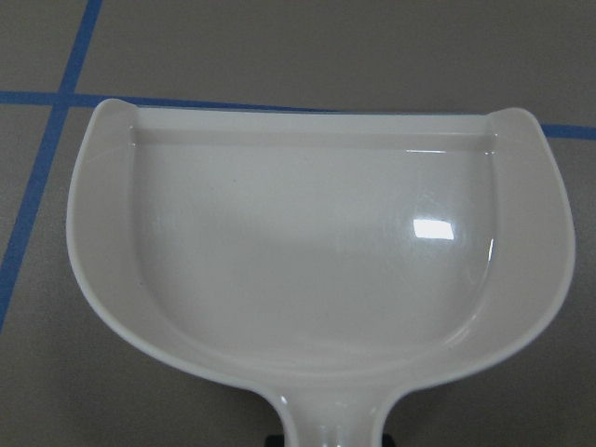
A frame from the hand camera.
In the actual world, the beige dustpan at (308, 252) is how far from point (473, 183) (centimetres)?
Around 10.2 centimetres, point to point.

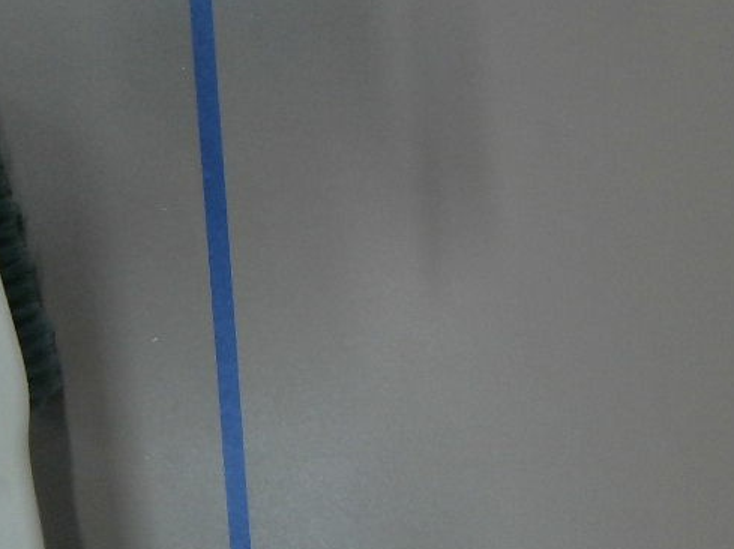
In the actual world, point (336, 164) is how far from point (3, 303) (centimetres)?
Around 15.4 centimetres, point to point.

